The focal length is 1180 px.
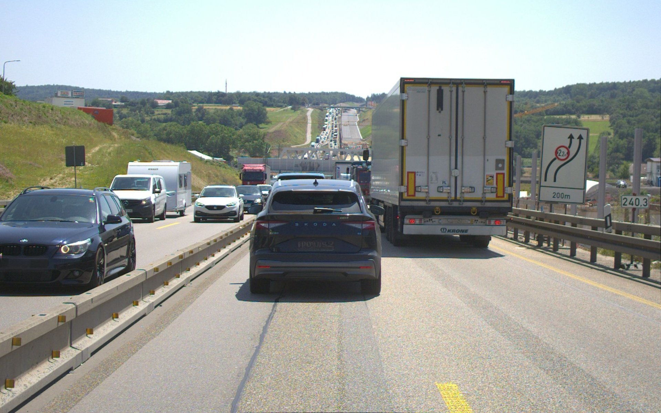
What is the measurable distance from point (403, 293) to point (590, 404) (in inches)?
337

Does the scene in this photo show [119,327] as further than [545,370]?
Yes

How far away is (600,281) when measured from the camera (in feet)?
63.7

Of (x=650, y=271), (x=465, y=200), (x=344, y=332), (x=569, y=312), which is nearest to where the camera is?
(x=344, y=332)

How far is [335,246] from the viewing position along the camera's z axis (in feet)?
49.8

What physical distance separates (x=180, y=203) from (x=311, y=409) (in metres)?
44.6

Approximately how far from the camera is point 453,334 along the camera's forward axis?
12.2 m

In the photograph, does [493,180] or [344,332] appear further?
[493,180]

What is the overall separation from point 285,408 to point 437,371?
2.07 metres

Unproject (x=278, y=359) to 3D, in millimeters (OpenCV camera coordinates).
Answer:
(-433, 1363, 10316)

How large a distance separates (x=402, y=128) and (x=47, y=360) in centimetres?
2140

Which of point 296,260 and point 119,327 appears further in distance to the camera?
point 296,260

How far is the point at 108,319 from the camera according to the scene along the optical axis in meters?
10.9

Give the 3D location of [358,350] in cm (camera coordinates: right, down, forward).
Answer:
(29, 137, 1100)

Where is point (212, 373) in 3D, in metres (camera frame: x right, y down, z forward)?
(-0.92, 1.36, 9.44)

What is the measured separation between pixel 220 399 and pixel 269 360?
6.70ft

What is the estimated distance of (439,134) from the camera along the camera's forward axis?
86.6 feet

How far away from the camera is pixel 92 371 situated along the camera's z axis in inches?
375

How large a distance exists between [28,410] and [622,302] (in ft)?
33.5

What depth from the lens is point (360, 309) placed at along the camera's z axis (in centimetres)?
1444

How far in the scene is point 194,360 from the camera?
10.3 metres

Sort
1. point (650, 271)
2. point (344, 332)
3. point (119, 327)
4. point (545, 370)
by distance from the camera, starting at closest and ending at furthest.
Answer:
1. point (545, 370)
2. point (119, 327)
3. point (344, 332)
4. point (650, 271)

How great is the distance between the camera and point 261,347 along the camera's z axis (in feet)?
36.3
